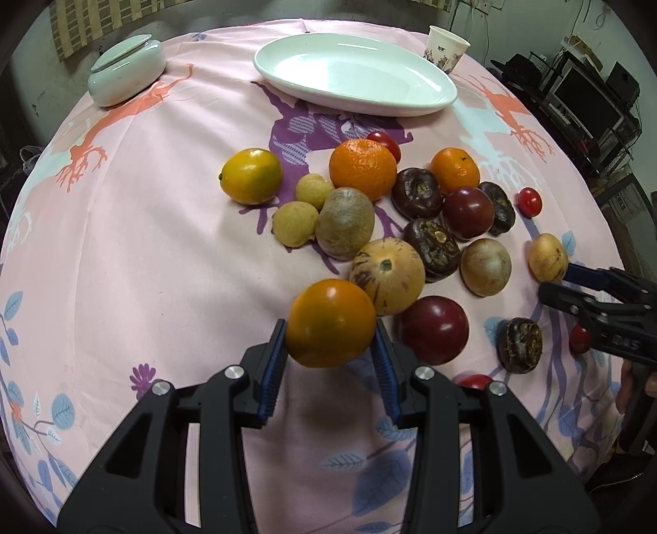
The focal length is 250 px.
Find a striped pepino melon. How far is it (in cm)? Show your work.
Location: (387, 276)
Edges: (366, 244), (413, 303)
Size in pixels = √((413 - 366)² + (303 - 244)²) = 75 px
Physical size ≈ 4.0 cm
Distance from the camera = focal length · physical size / size in pixels = 250 · 4.0 / 75 = 13.3 cm
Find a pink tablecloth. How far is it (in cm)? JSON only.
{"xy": [143, 254], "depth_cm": 14.3}
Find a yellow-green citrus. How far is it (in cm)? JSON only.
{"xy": [251, 176], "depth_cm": 14.5}
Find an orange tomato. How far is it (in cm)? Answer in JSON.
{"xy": [331, 323], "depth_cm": 9.7}
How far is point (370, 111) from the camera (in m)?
0.201
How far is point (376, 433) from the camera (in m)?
0.116
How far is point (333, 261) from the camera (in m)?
0.159
